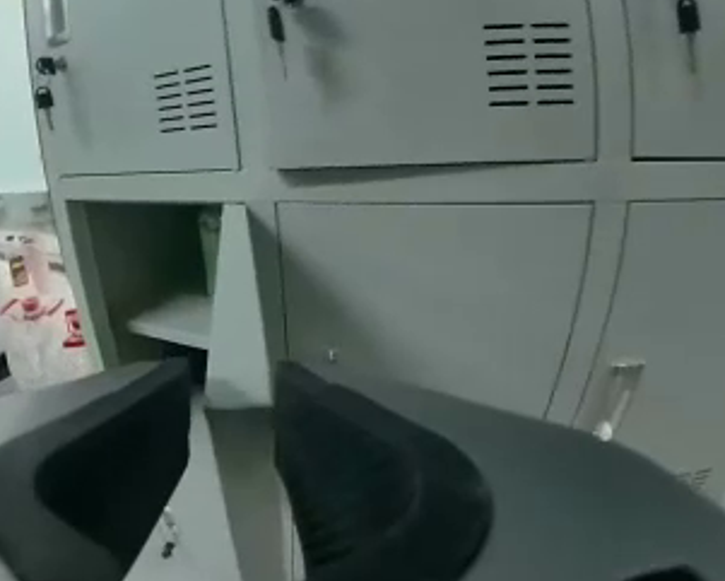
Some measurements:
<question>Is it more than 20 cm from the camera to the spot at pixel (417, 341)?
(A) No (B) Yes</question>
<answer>B</answer>
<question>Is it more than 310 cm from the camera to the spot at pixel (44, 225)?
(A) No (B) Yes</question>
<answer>A</answer>
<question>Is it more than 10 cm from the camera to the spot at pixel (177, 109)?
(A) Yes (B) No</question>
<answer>A</answer>
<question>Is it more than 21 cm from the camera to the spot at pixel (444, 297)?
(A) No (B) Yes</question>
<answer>B</answer>
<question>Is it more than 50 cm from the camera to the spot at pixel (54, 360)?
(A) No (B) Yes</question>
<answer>B</answer>
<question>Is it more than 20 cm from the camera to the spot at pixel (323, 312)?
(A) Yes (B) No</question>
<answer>A</answer>
